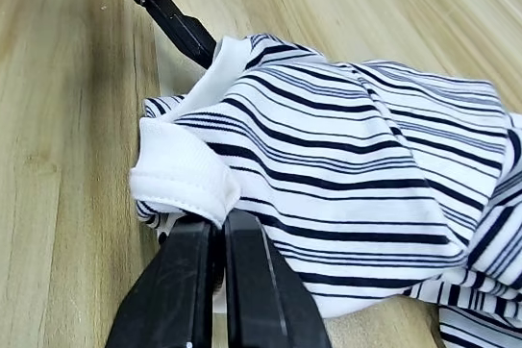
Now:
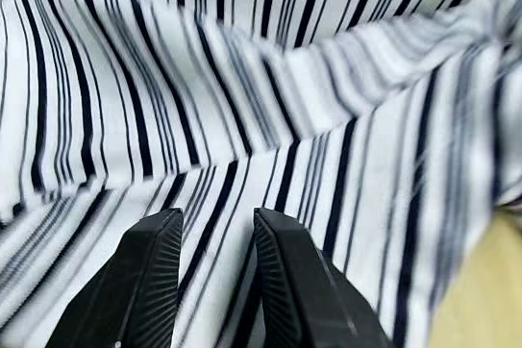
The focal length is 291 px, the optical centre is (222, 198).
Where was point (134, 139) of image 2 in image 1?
moved
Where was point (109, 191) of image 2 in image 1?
moved
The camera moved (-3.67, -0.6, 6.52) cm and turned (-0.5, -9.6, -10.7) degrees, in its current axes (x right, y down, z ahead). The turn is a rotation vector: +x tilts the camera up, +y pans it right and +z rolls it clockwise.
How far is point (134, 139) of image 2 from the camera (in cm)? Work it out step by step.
Match in image 1: it moved, so can't triangulate
Depth by eye ≈ 12.3 cm
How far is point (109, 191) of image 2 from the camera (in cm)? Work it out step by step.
Match in image 1: it moved, so can't triangulate
Depth by eye ≈ 11.7 cm
